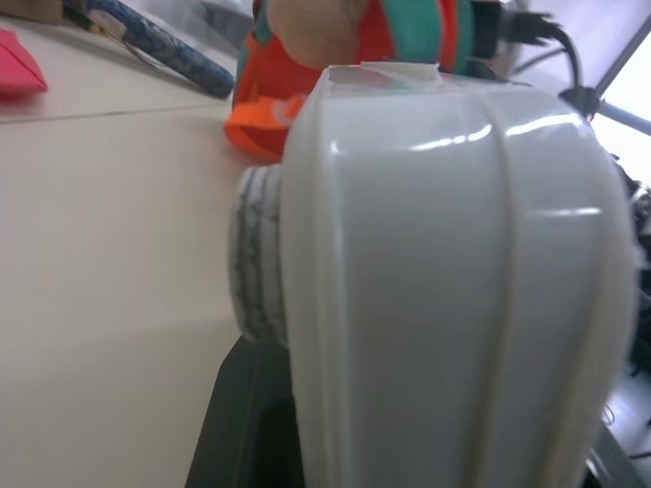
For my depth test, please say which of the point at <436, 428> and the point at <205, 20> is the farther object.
the point at <205, 20>

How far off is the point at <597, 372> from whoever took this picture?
~5.3 cm

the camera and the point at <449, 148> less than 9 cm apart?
yes

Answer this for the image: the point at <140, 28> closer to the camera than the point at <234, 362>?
no

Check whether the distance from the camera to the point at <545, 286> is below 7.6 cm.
yes

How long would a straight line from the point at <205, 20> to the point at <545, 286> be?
~59.6 cm

